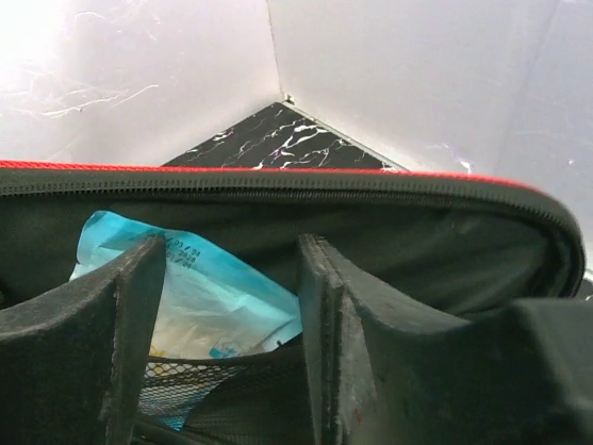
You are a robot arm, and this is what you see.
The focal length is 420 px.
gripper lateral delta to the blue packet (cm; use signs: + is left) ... 0.4
